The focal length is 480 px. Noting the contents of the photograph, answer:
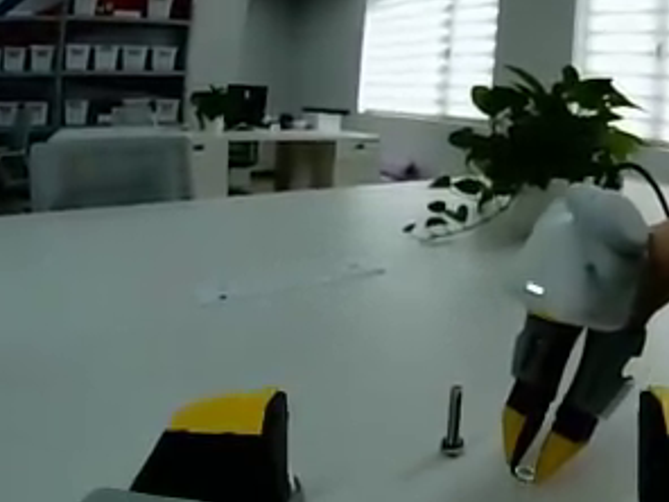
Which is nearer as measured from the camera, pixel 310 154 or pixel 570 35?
pixel 570 35

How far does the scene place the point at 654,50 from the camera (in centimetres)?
187.6

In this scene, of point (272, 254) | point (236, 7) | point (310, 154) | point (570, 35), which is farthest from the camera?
point (236, 7)

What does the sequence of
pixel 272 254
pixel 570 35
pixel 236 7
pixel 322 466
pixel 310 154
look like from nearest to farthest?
pixel 322 466 < pixel 272 254 < pixel 570 35 < pixel 310 154 < pixel 236 7

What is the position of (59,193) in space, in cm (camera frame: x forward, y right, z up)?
(99.9, -66.4, 10.9)

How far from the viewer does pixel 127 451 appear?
1.061ft

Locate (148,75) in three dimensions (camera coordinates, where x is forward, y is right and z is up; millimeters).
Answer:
(4177, -1886, 1589)

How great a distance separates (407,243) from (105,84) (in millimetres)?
4127

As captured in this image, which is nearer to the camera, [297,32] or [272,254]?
[272,254]

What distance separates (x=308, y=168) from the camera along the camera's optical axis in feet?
10.36

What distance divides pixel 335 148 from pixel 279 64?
2.57 meters

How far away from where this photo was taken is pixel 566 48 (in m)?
2.31

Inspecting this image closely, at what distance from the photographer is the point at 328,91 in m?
4.63

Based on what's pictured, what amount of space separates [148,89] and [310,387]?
4.48 m

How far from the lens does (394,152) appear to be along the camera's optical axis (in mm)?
3801

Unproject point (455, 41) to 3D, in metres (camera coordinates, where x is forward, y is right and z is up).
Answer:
(3.171, 0.845, 1.529)

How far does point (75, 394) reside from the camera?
0.38 meters

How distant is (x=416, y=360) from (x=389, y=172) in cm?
348.3

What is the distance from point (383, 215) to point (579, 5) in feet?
6.88

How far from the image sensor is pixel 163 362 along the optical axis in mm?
451

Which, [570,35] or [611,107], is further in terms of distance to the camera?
[570,35]

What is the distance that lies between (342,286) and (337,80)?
4163mm

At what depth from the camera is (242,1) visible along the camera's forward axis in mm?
4576
